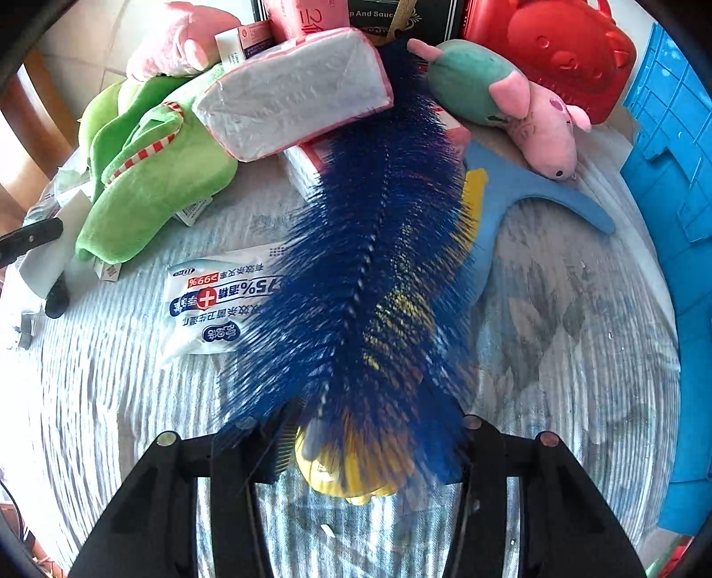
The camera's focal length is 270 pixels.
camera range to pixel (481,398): 139 millimeters
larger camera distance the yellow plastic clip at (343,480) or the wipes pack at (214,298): the wipes pack
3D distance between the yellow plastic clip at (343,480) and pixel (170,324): 128 millimeters
